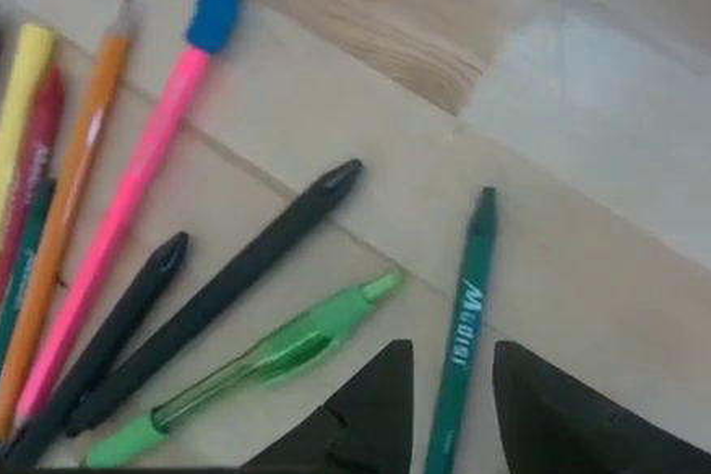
Looking down the gripper's axis, the fingertips are behind the green pencil at (10, 305) by 0.079m.
The range from the camera to the black pen at (317, 202) is 0.155m.
Centering the claw on the black pen at (317, 202) means moving it 0.036m to the left and 0.020m up.
The end effector reaches the green pen at (473, 284) with its fingertips after moving 0.008m to the right, 0.001m up and 0.039m forward.
With respect to the gripper tips, the lateral displacement of the green pencil at (10, 305) is 0.156m to the left.
